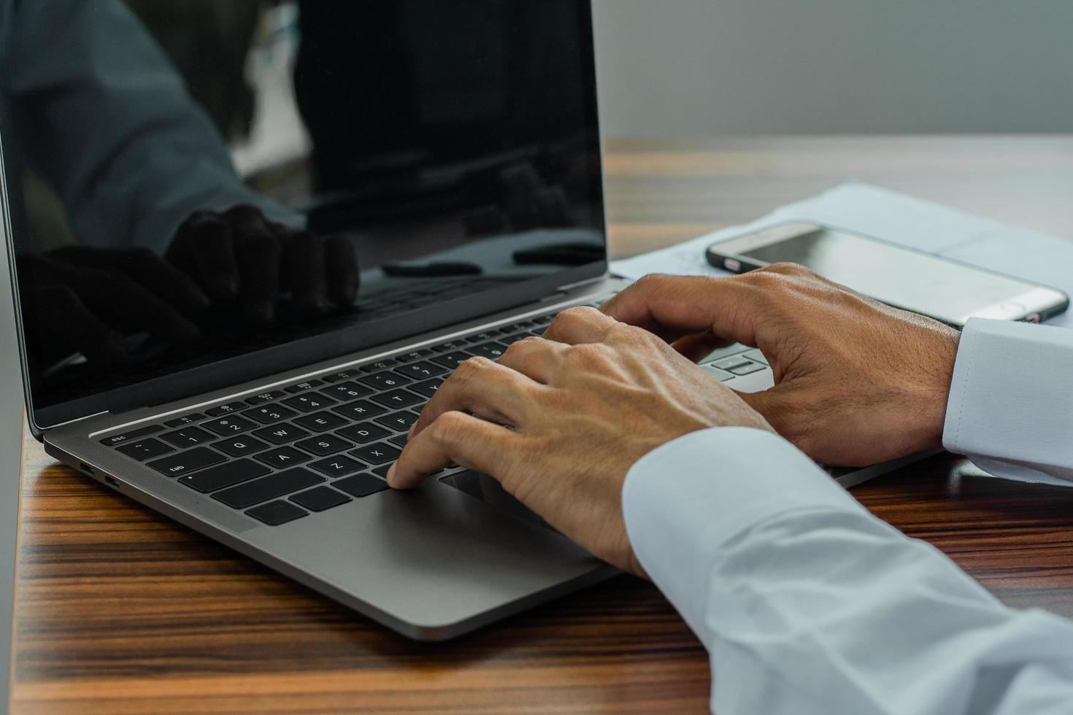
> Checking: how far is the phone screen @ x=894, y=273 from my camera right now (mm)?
The camera is 766 mm from the phone screen @ x=894, y=273.
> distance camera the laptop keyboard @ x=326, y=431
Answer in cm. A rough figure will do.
The laptop keyboard @ x=326, y=431 sits about 58 cm away.
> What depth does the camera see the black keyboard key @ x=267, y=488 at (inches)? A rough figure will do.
Its depth is about 21 in.
